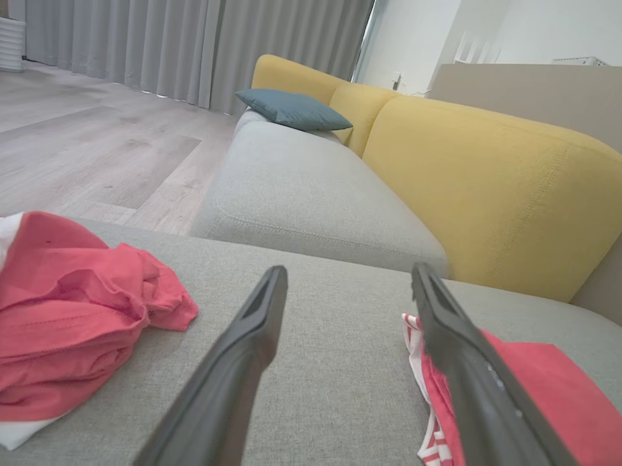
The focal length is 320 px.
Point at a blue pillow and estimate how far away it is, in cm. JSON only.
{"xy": [292, 109], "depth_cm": 155.9}
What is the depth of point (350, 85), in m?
2.248
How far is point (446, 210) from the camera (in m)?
0.867
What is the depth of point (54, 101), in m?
1.897
